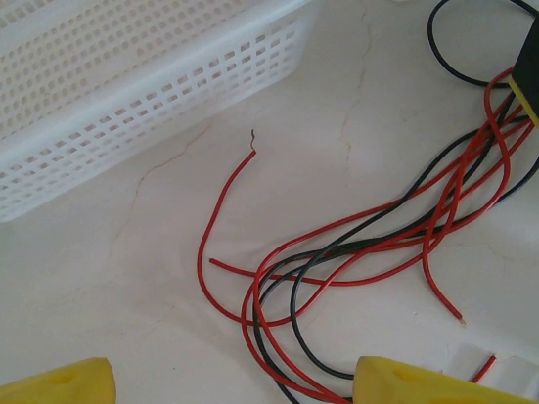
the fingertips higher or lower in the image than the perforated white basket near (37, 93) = Lower.
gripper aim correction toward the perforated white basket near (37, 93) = Left 174 millimeters, up 37 millimeters.
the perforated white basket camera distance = 345 millimeters.
